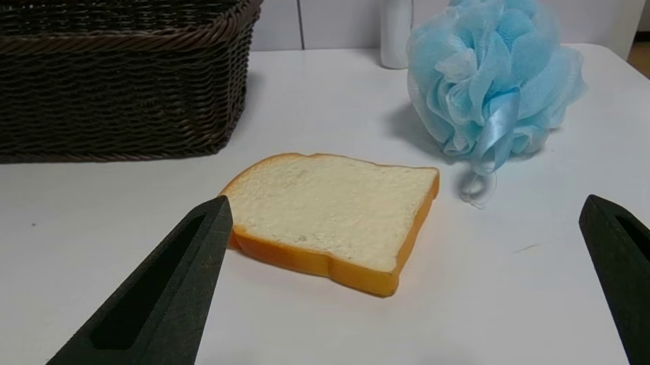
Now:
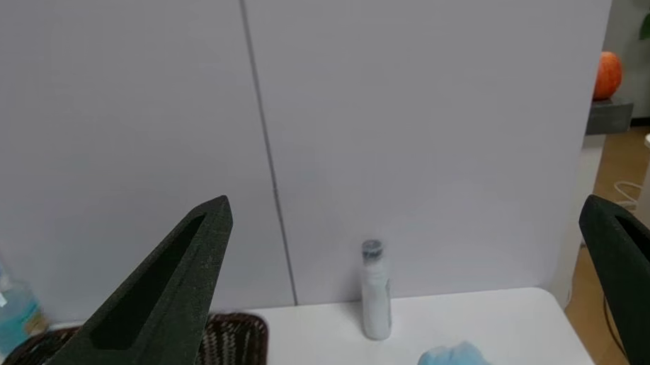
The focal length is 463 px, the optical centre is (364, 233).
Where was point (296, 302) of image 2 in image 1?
[303, 46]
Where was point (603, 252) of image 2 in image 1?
on the gripper
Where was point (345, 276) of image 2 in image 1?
[365, 11]
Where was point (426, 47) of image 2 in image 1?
out of view
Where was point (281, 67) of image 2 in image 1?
out of view
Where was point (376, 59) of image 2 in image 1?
out of view
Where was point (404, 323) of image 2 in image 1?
hidden
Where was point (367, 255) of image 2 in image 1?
out of view
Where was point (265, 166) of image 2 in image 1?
out of view
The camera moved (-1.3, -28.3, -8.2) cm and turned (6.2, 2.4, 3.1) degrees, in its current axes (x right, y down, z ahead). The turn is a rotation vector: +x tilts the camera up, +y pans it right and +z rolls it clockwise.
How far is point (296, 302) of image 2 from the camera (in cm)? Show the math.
In image 1: (303, 46)
Lens distortion: small
Without the rotation = (303, 46) rotated by (-6.2, -2.4, -3.1) degrees = (277, 105)
Disparity in y = 105 − 302 = -197 px
Pixels from centre = 105 − 233 = -128 px
Depth = (focal length × move down − pixels from centre × move ahead) ÷ disparity = (463 × (-28.3) − (-128) × (-8.2)) ÷ (-197) = (-13102.9 − 1049.6) ÷ (-197) = -14152.5 ÷ (-197) = 71.8 cm
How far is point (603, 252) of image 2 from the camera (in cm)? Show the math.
In image 1: it moves with the camera, so can't triangulate
Depth by eye ≈ 11.3 cm
